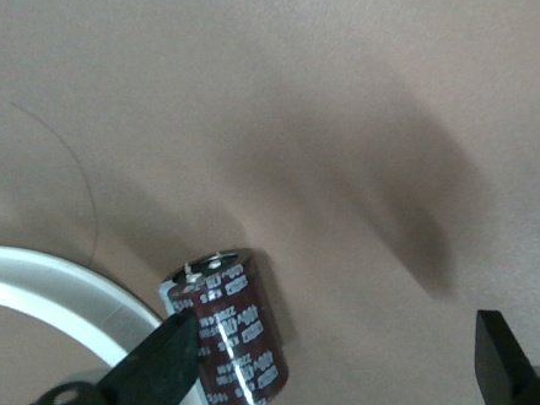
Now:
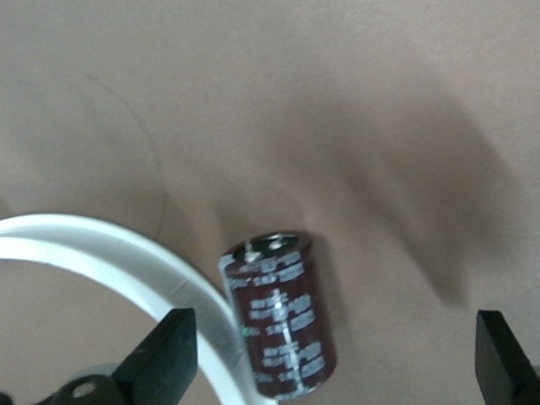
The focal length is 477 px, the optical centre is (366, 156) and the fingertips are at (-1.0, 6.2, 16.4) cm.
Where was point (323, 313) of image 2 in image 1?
[270, 324]
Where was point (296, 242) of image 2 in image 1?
[236, 258]
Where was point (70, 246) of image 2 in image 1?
out of view
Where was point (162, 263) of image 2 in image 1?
[95, 290]
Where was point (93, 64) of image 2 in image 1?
[17, 91]
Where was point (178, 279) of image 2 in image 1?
[113, 305]
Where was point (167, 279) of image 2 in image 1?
[101, 306]
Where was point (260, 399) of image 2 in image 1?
out of view
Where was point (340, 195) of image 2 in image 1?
[290, 209]
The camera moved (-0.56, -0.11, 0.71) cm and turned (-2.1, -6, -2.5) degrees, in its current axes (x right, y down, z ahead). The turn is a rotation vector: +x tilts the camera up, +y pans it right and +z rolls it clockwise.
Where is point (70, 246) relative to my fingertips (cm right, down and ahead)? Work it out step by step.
Same point in image 1: out of view, so can't triangulate
Estimated depth ≈ 15.5 cm
Right of the camera = (x − centre x) × depth / focal length = (70 − 366) × 15.5 / 477 = -9.6 cm
Down from the camera = (y − centre y) × depth / focal length = (246 − 156) × 15.5 / 477 = 2.9 cm
Offset = (right, down, depth) − fingertips = (-9.6, 2.9, 15.5) − (-1.0, 6.2, 16.4) = (-8.6, -3.3, -0.9) cm
Between the fingers? no
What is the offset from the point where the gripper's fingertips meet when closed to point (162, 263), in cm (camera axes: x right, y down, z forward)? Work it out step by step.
Same point in image 1: (95, 290)
Lens distortion: small
With the camera's turn undone = (95, 290) rotated by (2.1, 6, 2.5) degrees = (155, 255)
Parallax in y = 255 − 263 = -8 px, too small to triangulate
Estimated depth ≈ 16.9 cm
Right of the camera = (x − centre x) × depth / focal length = (162 − 366) × 16.9 / 477 = -7.2 cm
Down from the camera = (y − centre y) × depth / focal length = (263 − 156) × 16.9 / 477 = 3.8 cm
Offset = (right, down, depth) − fingertips = (-7.2, 3.8, 16.9) − (-1.0, 6.2, 16.4) = (-6.2, -2.4, 0.5) cm
Between the fingers? no
